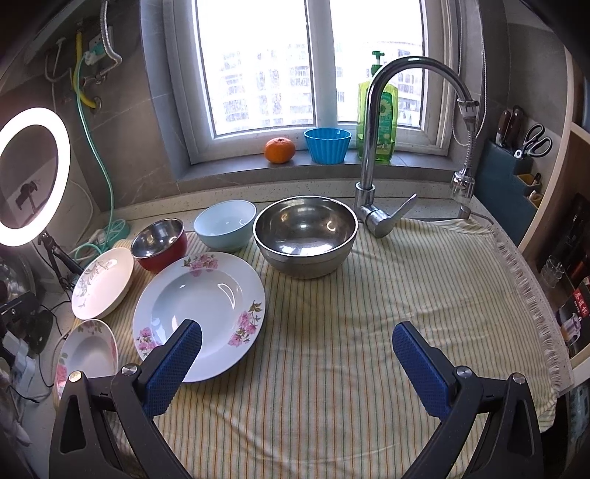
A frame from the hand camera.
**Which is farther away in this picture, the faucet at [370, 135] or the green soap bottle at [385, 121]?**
Probably the green soap bottle.

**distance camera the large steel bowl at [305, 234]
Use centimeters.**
Roughly 35.4 centimeters.

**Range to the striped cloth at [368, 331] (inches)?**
Looks like 10.6 inches.

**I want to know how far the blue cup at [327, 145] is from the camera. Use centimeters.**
45.6 centimeters from the camera.

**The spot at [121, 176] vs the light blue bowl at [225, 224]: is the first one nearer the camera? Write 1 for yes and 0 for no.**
0

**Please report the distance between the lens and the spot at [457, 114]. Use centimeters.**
43.6 centimeters.

